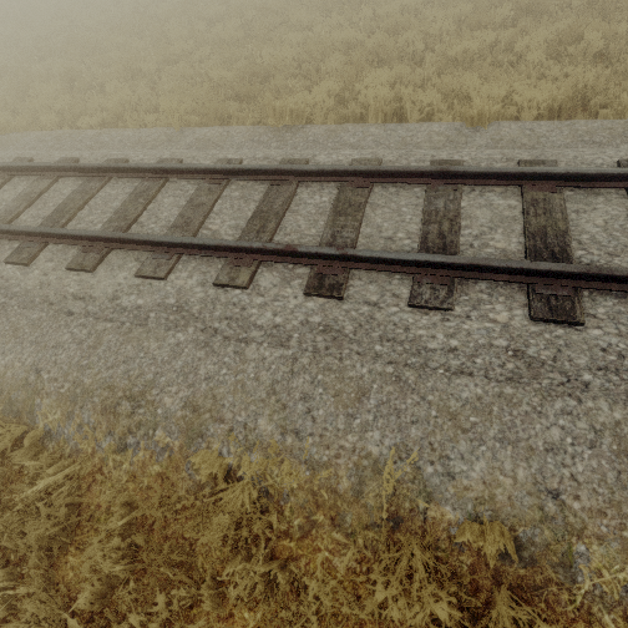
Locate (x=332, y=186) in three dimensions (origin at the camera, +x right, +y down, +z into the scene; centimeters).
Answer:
(25, -174, 531)

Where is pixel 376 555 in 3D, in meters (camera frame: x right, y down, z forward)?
(0.50, 1.89, 3.28)

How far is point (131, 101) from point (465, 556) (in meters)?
10.4

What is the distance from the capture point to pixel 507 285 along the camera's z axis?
3.86 metres

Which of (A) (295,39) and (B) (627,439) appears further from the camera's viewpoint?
(A) (295,39)

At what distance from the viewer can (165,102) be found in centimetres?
710

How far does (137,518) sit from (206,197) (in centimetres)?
393

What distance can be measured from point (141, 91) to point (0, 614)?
1038 centimetres

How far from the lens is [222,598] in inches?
133

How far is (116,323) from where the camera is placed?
15.2 ft

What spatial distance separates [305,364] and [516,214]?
2.91 metres

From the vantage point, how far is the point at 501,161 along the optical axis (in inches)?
198

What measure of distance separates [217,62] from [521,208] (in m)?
9.37

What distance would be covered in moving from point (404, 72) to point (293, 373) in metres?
7.05

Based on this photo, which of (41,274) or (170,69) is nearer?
(41,274)

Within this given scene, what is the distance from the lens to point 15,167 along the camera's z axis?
22.4 ft

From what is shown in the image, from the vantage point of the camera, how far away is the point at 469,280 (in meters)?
3.98

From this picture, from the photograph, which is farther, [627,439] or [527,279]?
[527,279]

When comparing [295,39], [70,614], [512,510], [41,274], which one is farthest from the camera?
[295,39]

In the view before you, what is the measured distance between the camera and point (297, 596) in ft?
10.8

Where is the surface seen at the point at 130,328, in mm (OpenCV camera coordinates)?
(-2081, 150, 4560)

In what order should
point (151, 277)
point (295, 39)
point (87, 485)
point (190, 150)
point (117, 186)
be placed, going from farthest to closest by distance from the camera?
point (295, 39) > point (190, 150) > point (117, 186) > point (151, 277) > point (87, 485)

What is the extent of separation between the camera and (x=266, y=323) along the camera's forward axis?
4.15 metres
